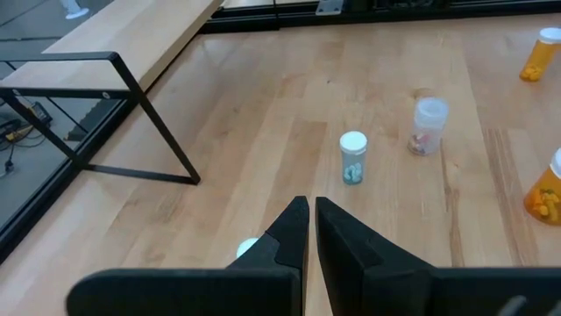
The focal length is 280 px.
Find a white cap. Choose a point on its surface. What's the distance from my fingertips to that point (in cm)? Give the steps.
Where the fingertips would meet: at (308, 211), depth ≈ 11.0 cm
White cap: at (353, 140), depth ≈ 28.3 cm
Ahead = object depth - fingertip depth = 28.3 - 11.0 = 17.3 cm
Right of the fingertips ≈ 6.1 cm
Down from the fingertips ≈ -3.9 cm
Total distance = √(ahead² + right² + down²) = √(17.3² + 6.1² + (-3.9)²) = 18.8 cm
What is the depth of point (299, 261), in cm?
6.1
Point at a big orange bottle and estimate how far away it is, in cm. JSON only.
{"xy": [542, 200], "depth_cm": 25.0}
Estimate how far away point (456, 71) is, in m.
0.413
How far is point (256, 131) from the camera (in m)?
0.408
